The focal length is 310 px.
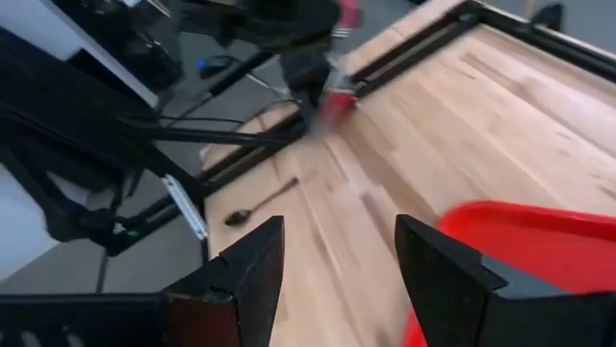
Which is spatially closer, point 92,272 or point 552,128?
point 552,128

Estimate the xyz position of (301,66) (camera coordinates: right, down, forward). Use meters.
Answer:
(-0.024, -0.205, 0.601)

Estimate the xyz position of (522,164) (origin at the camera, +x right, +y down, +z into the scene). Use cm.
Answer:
(30.3, -1.4, 45.2)

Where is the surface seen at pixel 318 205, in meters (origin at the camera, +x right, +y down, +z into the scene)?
(0.007, 0.059, 0.579)

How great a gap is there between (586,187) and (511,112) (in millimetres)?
164

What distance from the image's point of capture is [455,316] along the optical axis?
7.0 centimetres

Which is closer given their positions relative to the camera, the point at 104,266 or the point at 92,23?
the point at 104,266

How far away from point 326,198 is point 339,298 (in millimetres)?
183

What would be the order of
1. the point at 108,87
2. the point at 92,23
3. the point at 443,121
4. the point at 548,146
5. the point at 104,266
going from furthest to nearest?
the point at 108,87
the point at 92,23
the point at 104,266
the point at 443,121
the point at 548,146

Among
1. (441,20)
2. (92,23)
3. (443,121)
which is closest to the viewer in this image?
(443,121)

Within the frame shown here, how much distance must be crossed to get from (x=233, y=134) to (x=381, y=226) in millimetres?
365

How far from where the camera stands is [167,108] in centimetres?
312.5

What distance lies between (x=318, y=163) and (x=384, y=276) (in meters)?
0.271

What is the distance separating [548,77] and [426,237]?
584 mm

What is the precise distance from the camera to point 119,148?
585 mm

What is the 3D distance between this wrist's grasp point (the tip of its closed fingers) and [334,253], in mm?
414

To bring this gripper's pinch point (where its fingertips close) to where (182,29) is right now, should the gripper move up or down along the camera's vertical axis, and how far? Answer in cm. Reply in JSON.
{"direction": "up", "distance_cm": 12.3}

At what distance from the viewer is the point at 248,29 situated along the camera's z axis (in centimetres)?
24.4

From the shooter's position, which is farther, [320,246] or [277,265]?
[320,246]

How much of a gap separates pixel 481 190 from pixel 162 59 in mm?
3503

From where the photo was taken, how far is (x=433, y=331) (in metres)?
0.080

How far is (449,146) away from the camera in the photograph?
524 mm

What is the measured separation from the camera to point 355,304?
44.7 cm

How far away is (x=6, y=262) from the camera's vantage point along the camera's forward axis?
8.283 ft

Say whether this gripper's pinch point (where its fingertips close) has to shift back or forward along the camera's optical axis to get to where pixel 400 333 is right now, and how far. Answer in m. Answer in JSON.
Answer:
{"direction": "forward", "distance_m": 0.292}

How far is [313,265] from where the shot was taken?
0.513m

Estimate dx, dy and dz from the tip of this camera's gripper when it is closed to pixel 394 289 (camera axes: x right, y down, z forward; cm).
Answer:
(10.1, 14.3, 32.6)
